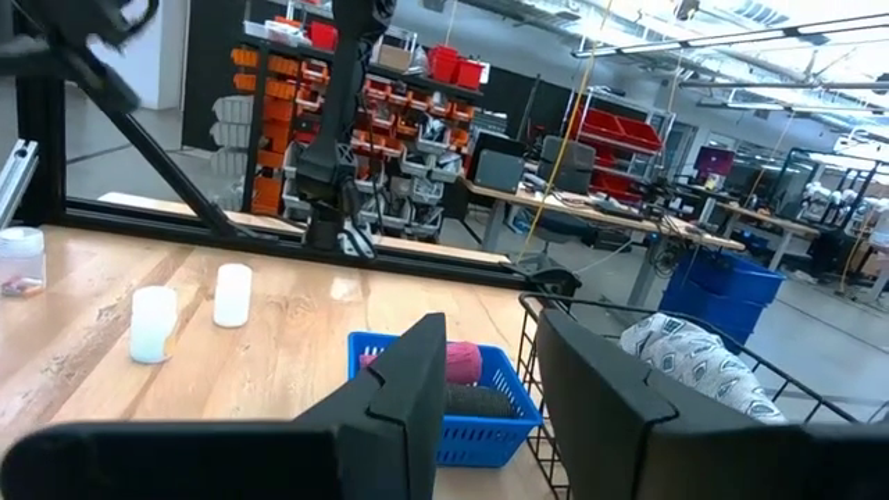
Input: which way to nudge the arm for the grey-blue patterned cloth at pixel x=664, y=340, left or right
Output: It's right for the grey-blue patterned cloth at pixel x=664, y=340.
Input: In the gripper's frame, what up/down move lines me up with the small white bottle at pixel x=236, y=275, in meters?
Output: In the tool frame, the vertical correction needed to align with the small white bottle at pixel x=236, y=275 is 0.131 m down.
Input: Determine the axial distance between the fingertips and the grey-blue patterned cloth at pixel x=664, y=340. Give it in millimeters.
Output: Close to 262 mm.
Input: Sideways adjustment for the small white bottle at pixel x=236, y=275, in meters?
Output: 0.234 m to the left to line up with the small white bottle at pixel x=236, y=275.
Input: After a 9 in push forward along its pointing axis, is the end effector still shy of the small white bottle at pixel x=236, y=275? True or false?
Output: True
